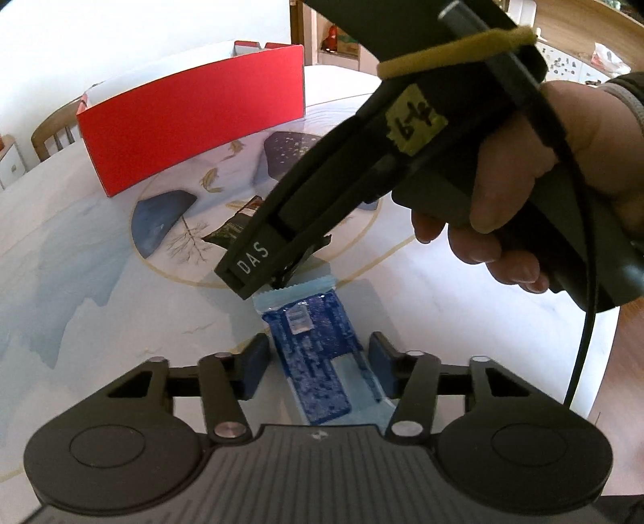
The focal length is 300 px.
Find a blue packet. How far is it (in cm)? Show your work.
Position in the image: (334, 384)
Edge pixels: (286, 377), (359, 343)
Size in pixels = sqrt((359 - 286)^2 + (377 - 343)^2) = 81 px
Actual size ≈ 4.1 cm
Distance = focal length * actual size / size in pixels = 300 * 4.1 / 81 = 15.2 cm
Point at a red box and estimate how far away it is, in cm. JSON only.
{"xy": [144, 121], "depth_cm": 25.1}
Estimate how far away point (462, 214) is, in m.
0.108
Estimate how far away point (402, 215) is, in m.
0.246
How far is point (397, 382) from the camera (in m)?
0.100
